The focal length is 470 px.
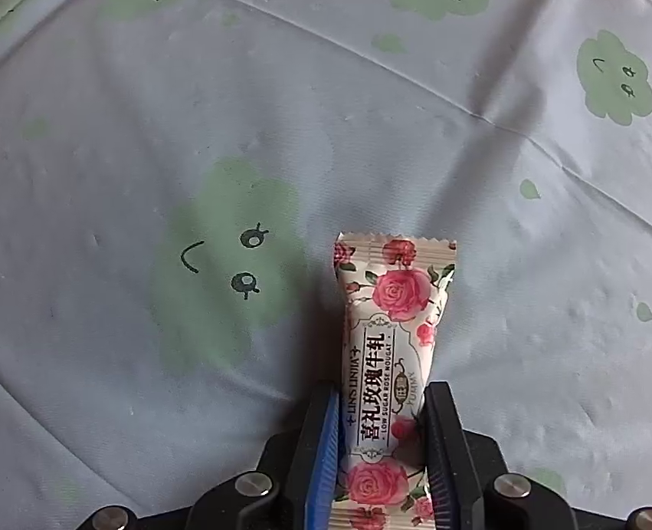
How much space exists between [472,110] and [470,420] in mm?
110

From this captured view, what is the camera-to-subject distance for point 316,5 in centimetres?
18.0

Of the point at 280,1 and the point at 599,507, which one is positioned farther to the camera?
the point at 280,1

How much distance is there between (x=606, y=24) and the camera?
19.3cm

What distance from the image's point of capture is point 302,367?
127 millimetres

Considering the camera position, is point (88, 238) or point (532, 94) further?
point (532, 94)

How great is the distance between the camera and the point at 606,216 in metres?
0.150

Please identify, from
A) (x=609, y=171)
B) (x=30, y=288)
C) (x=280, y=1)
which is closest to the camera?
(x=30, y=288)

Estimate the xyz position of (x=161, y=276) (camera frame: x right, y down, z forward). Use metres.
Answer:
(-0.049, 0.003, 0.134)

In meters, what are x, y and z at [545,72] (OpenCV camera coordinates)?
(0.092, -0.084, 0.174)

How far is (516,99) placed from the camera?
0.167 m

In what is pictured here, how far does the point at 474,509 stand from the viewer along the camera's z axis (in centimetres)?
6.9

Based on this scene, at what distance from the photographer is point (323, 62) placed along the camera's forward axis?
16.7cm

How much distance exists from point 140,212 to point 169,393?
0.057 metres

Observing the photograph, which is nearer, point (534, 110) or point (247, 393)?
point (247, 393)

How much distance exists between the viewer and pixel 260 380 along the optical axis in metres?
0.124

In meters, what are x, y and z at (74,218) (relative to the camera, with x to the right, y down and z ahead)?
(-0.083, -0.015, 0.139)

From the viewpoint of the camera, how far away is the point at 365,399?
11.2cm

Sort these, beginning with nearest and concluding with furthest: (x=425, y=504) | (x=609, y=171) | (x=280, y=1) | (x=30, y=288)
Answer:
(x=425, y=504) < (x=30, y=288) < (x=609, y=171) < (x=280, y=1)

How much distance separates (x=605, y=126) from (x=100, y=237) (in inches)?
7.72

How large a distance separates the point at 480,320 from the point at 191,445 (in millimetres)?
90

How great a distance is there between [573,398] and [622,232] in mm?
67

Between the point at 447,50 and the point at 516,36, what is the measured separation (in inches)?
1.53
